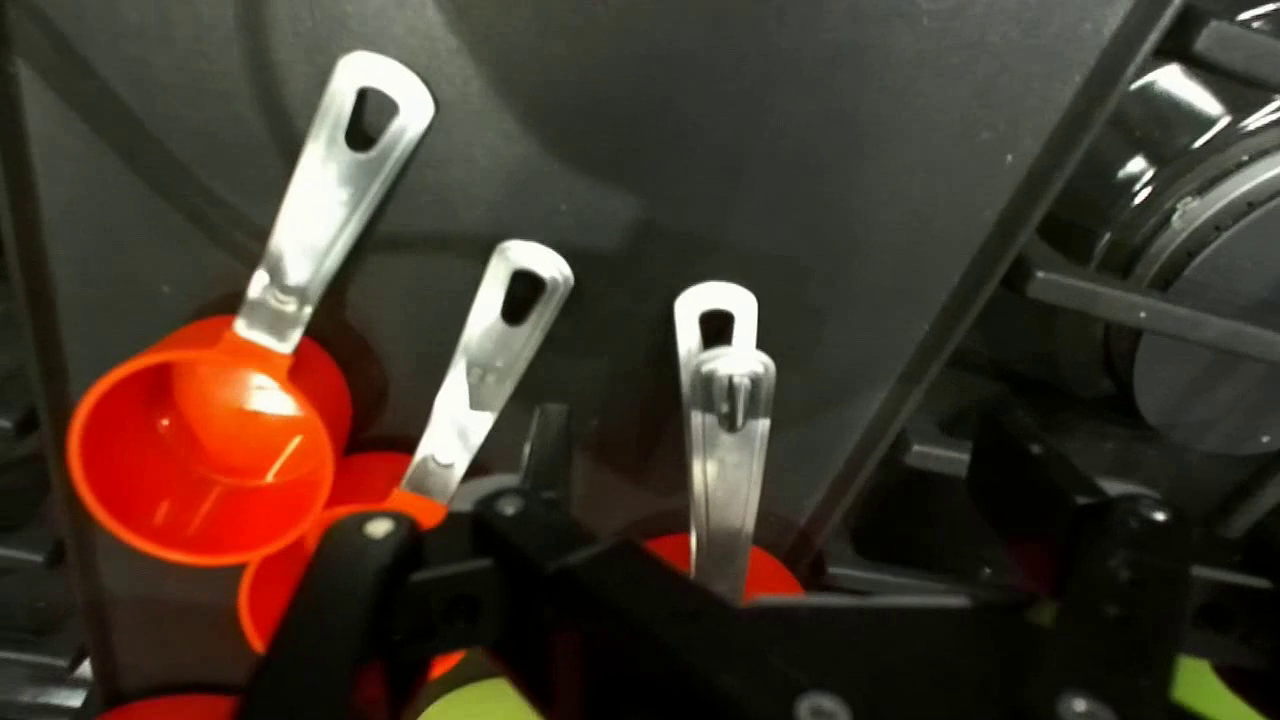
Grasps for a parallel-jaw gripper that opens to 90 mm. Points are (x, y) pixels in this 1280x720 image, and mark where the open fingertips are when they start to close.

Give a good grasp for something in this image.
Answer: [[142, 287], [480, 467]]

